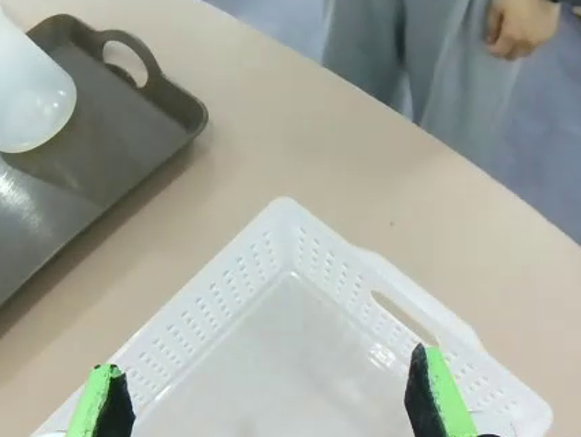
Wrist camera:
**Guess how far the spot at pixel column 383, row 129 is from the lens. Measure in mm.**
430 millimeters

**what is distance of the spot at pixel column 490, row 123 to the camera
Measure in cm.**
80.0 centimeters

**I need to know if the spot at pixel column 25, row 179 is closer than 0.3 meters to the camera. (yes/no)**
no

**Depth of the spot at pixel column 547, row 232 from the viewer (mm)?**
374 millimeters

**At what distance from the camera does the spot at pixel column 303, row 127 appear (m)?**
0.434 meters

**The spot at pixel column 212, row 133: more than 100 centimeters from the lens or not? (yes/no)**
no

